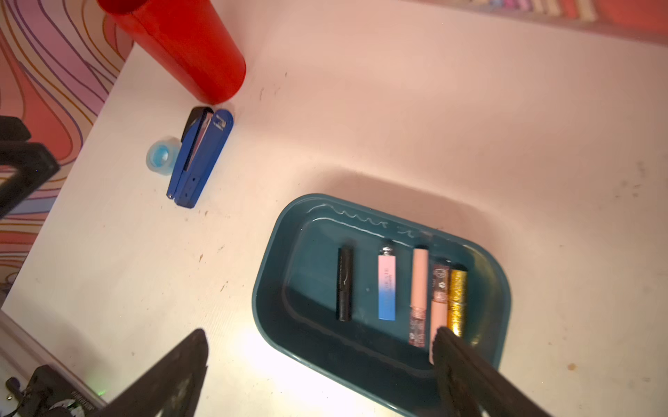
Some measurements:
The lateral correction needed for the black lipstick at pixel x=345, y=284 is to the right.
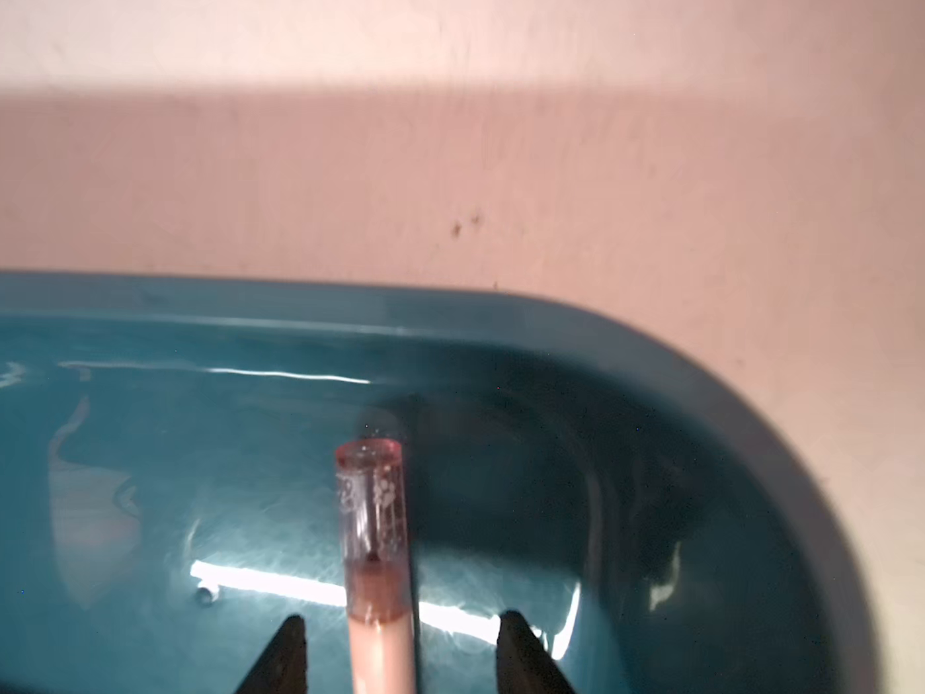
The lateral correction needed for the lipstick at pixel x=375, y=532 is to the left.
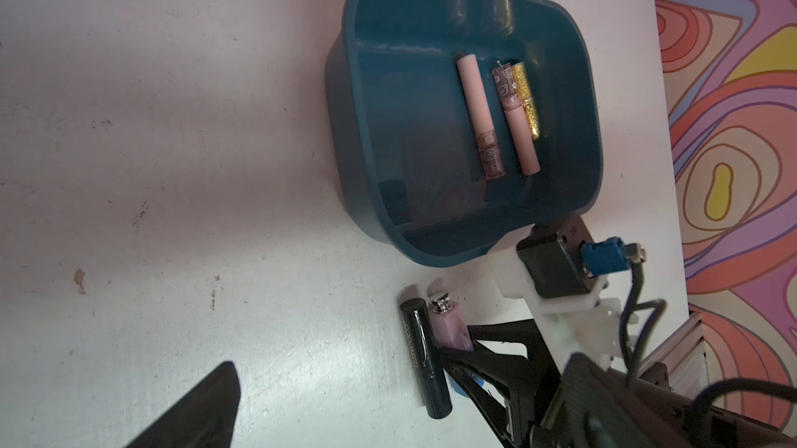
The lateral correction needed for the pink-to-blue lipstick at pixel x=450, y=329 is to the right.
